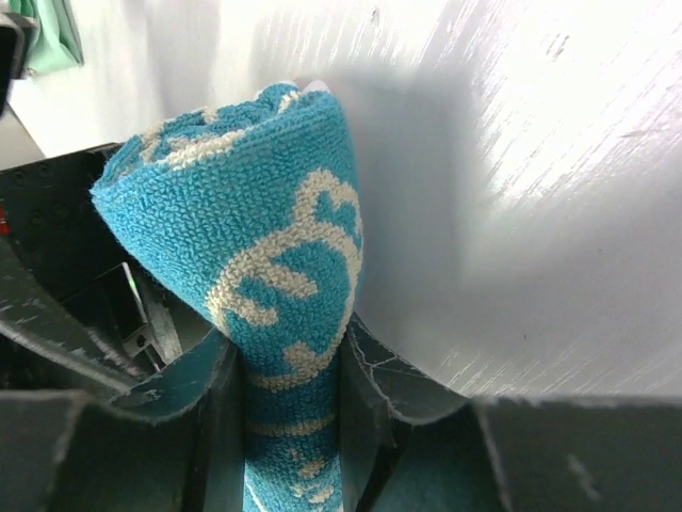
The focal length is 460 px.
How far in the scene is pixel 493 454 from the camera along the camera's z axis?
1.31 inches

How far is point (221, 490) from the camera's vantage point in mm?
74

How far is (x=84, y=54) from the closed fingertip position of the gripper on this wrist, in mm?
212

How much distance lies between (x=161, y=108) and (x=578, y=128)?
0.580ft

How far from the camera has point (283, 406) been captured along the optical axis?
106 millimetres

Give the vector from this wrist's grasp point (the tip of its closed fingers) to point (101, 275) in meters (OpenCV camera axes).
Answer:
(-0.083, -0.009, 0.034)

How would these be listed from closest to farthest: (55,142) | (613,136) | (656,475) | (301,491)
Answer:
(656,475) → (613,136) → (301,491) → (55,142)

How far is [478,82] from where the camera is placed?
0.10 m

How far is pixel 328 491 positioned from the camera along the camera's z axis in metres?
0.12

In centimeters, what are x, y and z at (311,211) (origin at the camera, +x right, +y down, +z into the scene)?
(-0.6, -0.9, 9.4)

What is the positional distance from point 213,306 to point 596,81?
0.276 ft

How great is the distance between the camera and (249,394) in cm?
10.5

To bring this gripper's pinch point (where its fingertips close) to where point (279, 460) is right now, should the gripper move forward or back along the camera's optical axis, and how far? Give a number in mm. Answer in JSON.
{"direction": "back", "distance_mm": 38}

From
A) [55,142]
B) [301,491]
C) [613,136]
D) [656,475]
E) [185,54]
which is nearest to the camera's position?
[656,475]

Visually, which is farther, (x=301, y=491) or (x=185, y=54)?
(x=185, y=54)

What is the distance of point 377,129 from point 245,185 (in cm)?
4.9

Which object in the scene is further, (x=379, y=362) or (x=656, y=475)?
(x=379, y=362)

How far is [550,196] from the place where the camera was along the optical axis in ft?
0.32

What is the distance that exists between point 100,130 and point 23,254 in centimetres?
14.7

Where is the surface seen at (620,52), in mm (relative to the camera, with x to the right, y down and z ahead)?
(46, -34, 81)

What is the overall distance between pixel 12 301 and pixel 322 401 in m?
0.10

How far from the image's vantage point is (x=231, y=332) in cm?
10.0

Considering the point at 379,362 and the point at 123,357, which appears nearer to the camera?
the point at 379,362

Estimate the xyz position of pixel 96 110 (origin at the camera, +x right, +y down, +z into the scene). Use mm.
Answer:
(-149, -89, 266)

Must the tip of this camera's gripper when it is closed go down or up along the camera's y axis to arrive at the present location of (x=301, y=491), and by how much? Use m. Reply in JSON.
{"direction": "down", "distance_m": 0.042}

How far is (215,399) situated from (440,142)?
0.250 ft

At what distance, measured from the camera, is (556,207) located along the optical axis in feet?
0.32
